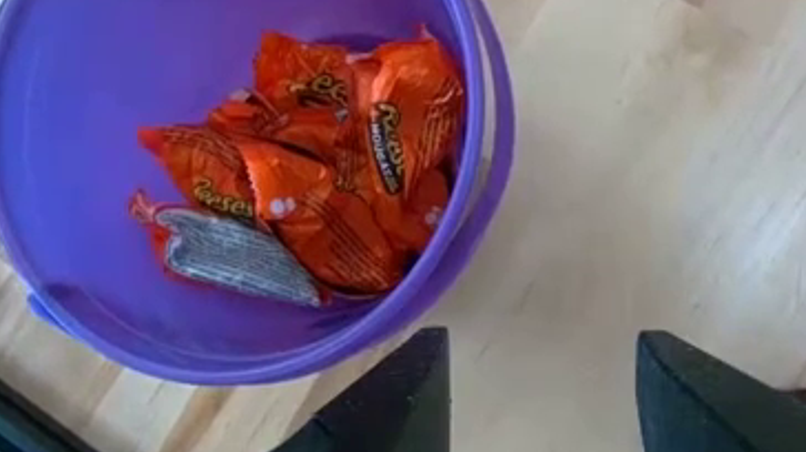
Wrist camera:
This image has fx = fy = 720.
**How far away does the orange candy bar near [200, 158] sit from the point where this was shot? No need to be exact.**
26 cm

